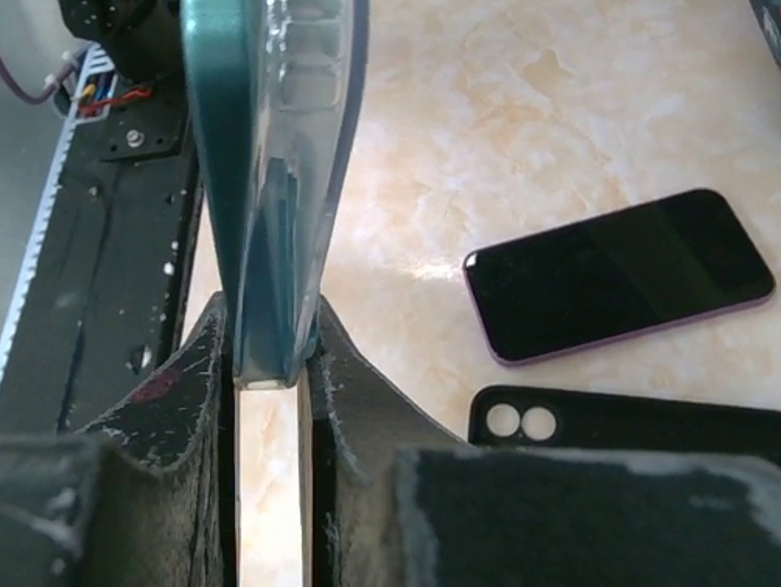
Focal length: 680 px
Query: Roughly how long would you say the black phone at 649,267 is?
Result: 14.5 cm
